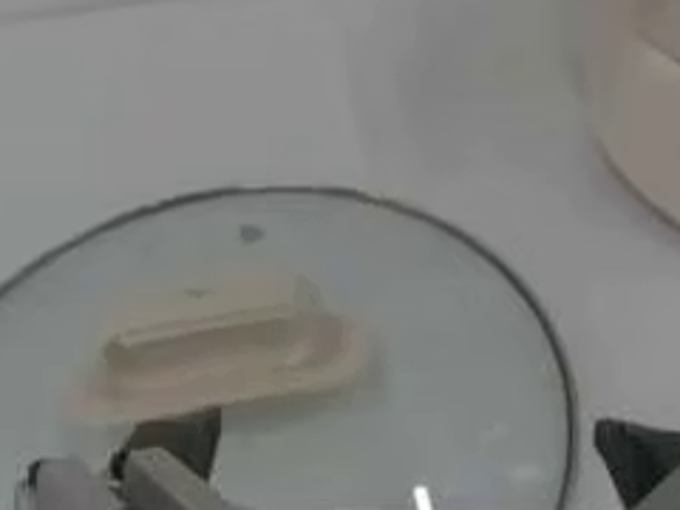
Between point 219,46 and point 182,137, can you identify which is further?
point 219,46

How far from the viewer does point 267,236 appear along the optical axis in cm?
46.2

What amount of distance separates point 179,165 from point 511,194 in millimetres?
182

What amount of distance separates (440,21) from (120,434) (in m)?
0.37

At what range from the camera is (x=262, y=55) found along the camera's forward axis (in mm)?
603

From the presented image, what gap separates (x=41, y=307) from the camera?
0.44 metres

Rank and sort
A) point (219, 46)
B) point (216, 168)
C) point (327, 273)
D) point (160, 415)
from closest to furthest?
point (160, 415), point (327, 273), point (216, 168), point (219, 46)

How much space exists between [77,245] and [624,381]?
268 millimetres

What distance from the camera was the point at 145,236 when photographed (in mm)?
468

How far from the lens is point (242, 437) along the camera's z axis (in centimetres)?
37.5

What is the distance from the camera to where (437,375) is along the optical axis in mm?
390

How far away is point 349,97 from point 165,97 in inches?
4.48

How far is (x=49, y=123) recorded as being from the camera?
0.56m

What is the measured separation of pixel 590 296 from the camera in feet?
1.39

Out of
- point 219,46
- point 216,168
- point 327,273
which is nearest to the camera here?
point 327,273

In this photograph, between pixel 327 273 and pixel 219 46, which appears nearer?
pixel 327 273

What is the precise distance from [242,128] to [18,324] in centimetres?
17.7

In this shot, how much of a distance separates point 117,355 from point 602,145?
0.947ft

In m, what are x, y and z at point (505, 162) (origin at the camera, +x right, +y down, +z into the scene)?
(0.090, -0.050, 0.502)

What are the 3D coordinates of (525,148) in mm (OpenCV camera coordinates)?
(102, -58, 509)

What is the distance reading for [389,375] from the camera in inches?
15.46

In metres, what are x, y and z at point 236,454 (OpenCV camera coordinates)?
(-0.040, 0.077, 0.368)
